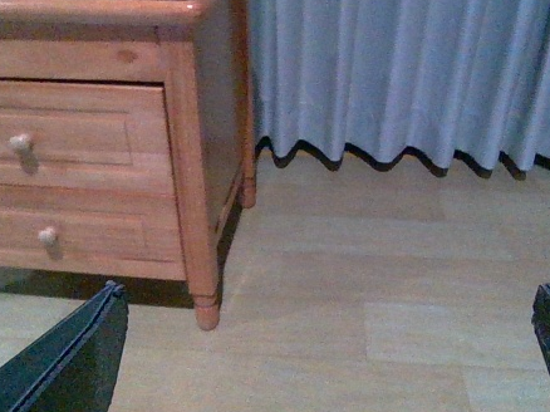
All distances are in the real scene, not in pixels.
Let me check the distance from pixel x=450, y=312 to pixel x=416, y=23. Use a full sentence.
The distance of pixel x=450, y=312 from pixel x=416, y=23 is about 55.4 centimetres.
Work out how far pixel x=531, y=189 is from the camera's viewpoint. Use a full sentence.
In camera coordinates, pixel x=531, y=189 has a depth of 116.2 centimetres.
Quick check: how far is pixel x=52, y=162 from pixel x=119, y=224? Use a full sentence.
The Euclidean distance from pixel x=52, y=162 to pixel x=119, y=224 measures 11.1 centimetres.
Pixel x=72, y=166 is how far from pixel x=271, y=364? Use a full sentence.
Measured point to point, pixel x=271, y=364 and pixel x=72, y=166 are 39.4 centimetres apart.
please estimate depth for pixel x=271, y=364
Use a full sentence.
The camera is separated from pixel x=271, y=364 by 74.2 centimetres.
Camera-to-pixel x=450, y=312 range? Use a full sentence.
From the viewpoint of this photo, pixel x=450, y=312 is 82.9 centimetres away.
Say which is more distant from the camera: pixel x=416, y=23 or pixel x=119, y=224. Use a full sentence.
Measured from the camera, the farther of pixel x=416, y=23 and pixel x=119, y=224 is pixel x=416, y=23.
